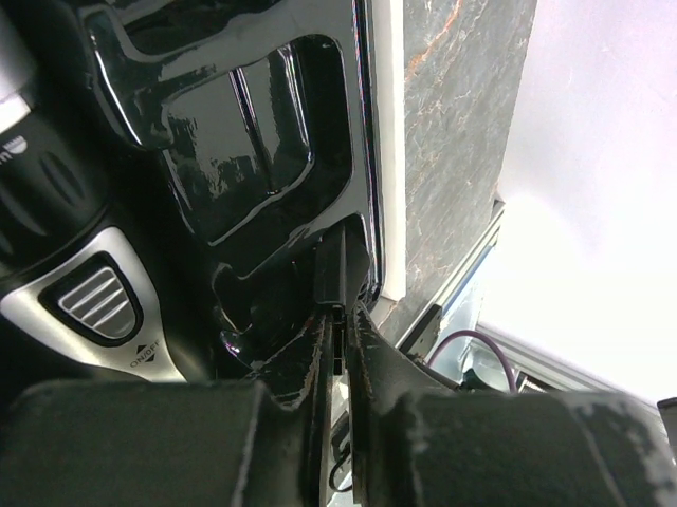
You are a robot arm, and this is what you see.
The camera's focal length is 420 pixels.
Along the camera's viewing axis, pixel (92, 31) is 0.066 metres out.
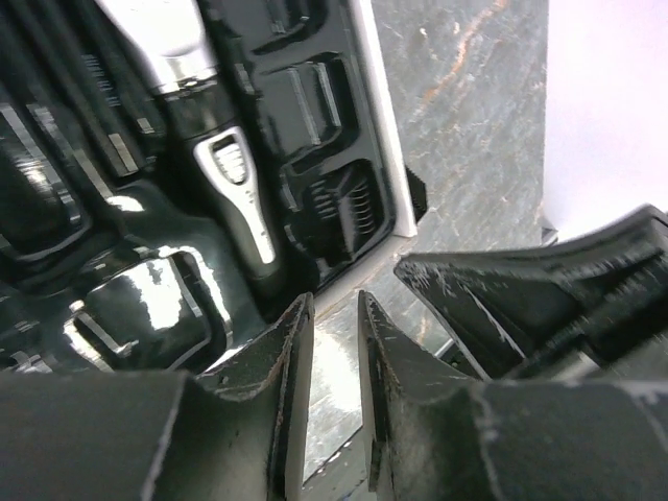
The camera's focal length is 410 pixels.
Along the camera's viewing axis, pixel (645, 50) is 0.447 metres out.
